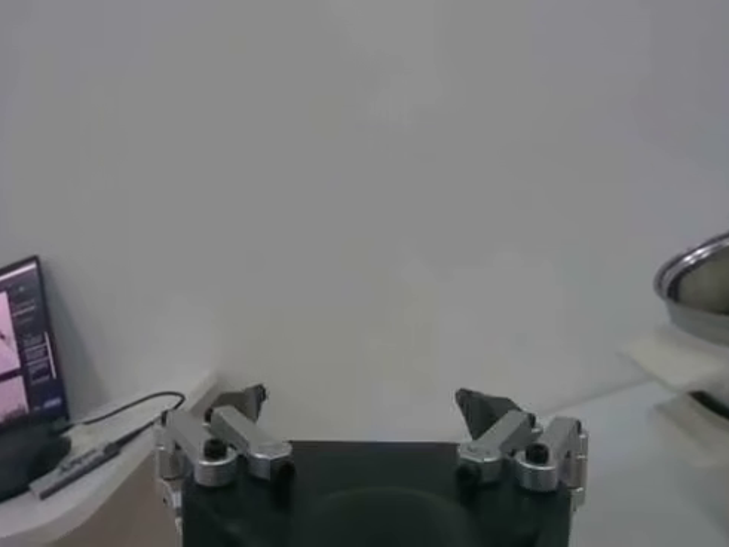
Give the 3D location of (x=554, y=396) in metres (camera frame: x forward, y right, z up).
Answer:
(0.676, 0.259, -0.167)

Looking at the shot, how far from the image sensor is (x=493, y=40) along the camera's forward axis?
626 millimetres

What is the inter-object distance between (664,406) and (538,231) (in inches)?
12.21

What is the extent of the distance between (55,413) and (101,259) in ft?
0.77

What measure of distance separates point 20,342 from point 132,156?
330mm

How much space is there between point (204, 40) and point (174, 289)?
13.88 inches

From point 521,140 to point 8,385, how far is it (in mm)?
816

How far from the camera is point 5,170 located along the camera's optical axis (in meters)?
0.72

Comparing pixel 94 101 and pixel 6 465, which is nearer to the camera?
pixel 6 465

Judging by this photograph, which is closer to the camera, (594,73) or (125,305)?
(594,73)

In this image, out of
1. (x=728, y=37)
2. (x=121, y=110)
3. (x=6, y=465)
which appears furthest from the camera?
(x=121, y=110)

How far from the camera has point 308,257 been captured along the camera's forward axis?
688 mm

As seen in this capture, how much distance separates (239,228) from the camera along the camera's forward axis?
0.69 m

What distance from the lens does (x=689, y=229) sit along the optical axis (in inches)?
25.03

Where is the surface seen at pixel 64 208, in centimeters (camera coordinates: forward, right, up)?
(71.4, -45.4, 9.7)

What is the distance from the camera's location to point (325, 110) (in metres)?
0.66

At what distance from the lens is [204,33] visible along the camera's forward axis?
0.66 meters

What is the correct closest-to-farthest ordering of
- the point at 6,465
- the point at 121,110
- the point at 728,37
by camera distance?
the point at 6,465, the point at 728,37, the point at 121,110

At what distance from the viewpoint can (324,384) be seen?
70.7 cm

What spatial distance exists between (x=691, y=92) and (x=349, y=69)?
42.6 centimetres

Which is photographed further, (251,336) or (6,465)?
(251,336)

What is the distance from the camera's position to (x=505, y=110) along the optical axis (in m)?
0.64

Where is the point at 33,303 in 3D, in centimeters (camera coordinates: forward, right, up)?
(71.5, -50.4, -4.6)
